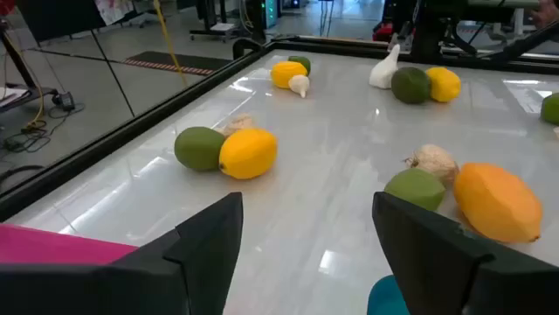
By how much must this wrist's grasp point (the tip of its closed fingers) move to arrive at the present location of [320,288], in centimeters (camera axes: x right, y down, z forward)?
(1.8, 7.6, 10.0)

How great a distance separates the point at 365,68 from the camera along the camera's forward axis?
1.955 feet

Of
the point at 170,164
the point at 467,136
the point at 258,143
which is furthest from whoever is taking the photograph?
the point at 467,136

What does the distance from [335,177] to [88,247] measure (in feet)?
0.76

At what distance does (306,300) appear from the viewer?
20.2 cm

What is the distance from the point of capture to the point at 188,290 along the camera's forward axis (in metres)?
0.06

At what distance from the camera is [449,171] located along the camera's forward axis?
0.892 feet

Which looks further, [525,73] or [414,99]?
[525,73]

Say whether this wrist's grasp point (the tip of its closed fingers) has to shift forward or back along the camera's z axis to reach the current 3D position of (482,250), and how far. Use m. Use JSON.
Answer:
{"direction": "back", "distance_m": 0.047}

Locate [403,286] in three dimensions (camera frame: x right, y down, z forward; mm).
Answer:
(37, 38, 85)

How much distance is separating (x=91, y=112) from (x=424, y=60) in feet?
8.26

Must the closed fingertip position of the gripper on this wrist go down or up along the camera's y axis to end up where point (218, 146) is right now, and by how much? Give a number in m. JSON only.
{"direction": "up", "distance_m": 0.034}

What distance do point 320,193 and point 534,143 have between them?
0.29m

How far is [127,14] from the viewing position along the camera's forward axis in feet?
15.90

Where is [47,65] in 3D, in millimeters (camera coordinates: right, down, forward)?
(-2701, -1096, 3228)

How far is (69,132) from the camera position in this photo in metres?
2.04

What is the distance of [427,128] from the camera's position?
15.46 inches

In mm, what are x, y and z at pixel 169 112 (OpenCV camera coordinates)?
(-174, -74, 438)

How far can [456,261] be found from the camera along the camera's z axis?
0.203ft

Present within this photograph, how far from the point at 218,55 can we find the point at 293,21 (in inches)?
70.27

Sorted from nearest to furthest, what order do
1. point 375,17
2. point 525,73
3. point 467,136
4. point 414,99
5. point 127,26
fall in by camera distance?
point 467,136 → point 414,99 → point 525,73 → point 375,17 → point 127,26

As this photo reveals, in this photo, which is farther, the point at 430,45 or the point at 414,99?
the point at 430,45

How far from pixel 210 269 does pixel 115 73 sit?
3.55 m

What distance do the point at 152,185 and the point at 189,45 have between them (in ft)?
13.21

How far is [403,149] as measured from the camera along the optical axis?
13.94 inches

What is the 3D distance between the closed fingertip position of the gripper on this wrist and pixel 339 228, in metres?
0.16

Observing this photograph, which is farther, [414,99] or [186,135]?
[414,99]
